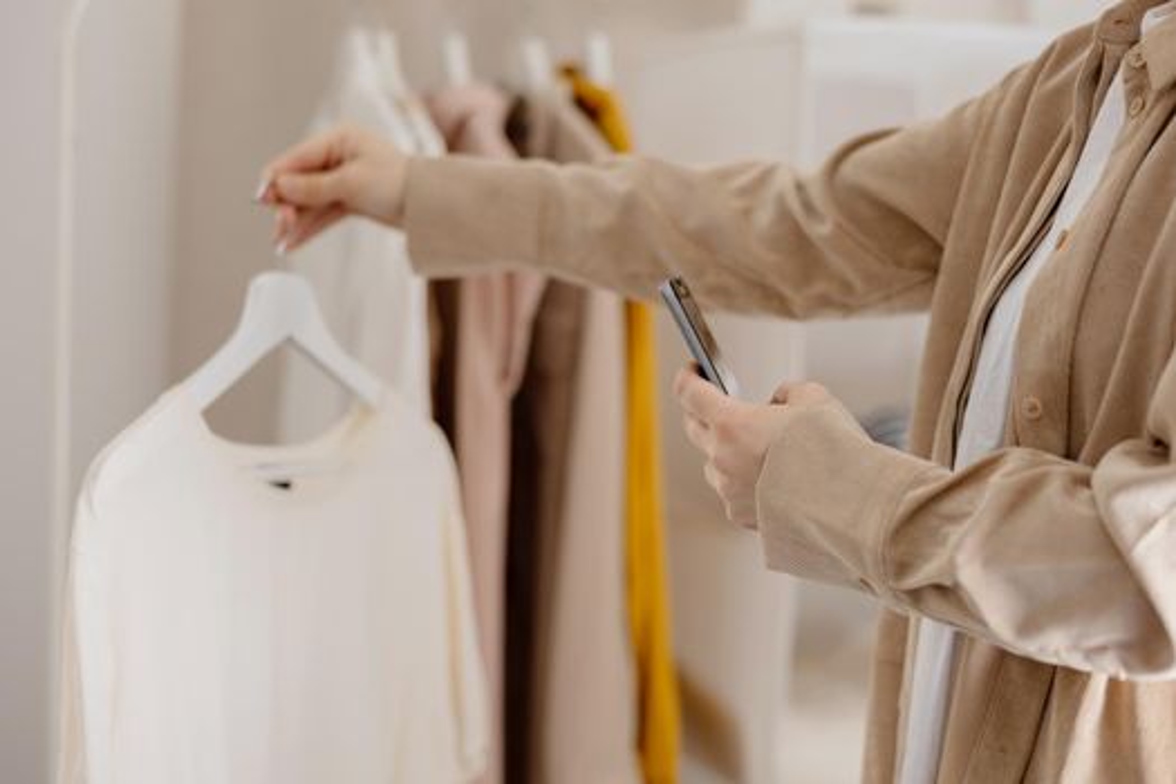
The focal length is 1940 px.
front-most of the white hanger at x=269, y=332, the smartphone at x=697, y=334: the smartphone
